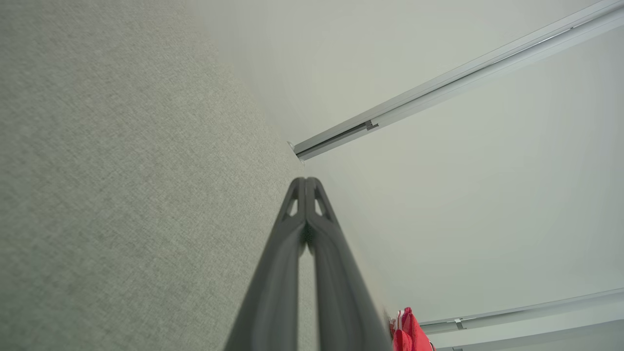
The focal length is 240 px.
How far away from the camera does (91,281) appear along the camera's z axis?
0.128m

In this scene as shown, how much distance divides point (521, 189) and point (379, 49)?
64.0 centimetres

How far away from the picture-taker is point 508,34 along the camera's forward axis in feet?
1.800

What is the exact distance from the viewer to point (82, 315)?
0.390 ft

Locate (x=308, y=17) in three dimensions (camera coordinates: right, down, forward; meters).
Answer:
(-0.005, -0.380, 0.598)

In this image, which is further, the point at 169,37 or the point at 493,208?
the point at 493,208

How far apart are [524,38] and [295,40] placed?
0.565 metres

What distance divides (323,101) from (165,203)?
58.2cm

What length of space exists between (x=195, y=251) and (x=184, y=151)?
3.58 inches

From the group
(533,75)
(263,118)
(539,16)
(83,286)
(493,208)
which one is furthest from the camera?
(493,208)

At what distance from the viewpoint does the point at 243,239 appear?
0.238 m

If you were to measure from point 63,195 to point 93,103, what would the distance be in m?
0.072

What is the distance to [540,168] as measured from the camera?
699mm

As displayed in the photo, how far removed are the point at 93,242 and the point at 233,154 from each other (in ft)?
0.519

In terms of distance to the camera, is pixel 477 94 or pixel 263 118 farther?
pixel 477 94

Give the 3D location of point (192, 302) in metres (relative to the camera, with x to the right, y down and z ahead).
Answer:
(-0.087, 0.100, 0.172)

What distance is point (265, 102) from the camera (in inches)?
28.54

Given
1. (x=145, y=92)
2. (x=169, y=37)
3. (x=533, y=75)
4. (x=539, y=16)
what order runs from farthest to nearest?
(x=533, y=75) > (x=539, y=16) > (x=169, y=37) > (x=145, y=92)

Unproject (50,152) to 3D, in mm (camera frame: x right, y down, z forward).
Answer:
(-154, -9, 133)

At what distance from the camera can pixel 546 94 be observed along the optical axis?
59.9cm

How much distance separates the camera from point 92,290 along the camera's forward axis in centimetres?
12.7

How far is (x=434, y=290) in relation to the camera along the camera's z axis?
102.8cm

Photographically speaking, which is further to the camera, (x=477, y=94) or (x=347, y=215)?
(x=347, y=215)
